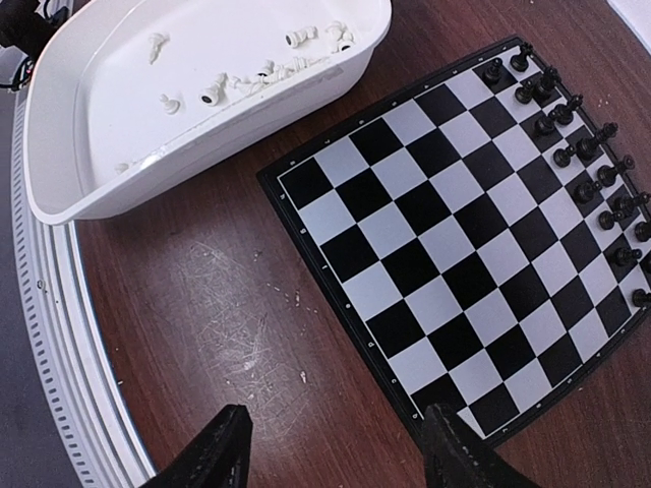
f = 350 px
Input: Tell me the distance between the camera and point (309,47). Measure in centimetres.
Output: approximately 29.4 centimetres
Input: What's the z-distance of point (459,388) from the camera in centimetres?
Output: approximately 22.0 centimetres
Input: How long would a straight line from point (459,388) to point (196,194) be in centimetres?
Output: approximately 26.5 centimetres
Input: What's the depth of point (584,195) in this frame in centimetres?
Output: approximately 22.2 centimetres
Input: Camera-to-point (123,166) range in centimetres?
Output: approximately 29.3 centimetres
Input: Okay, point (159,151) versus point (116,233): which one's closer to the camera?
Output: point (159,151)
Input: Camera distance of point (196,194) in centimetres?
Output: approximately 28.8 centimetres
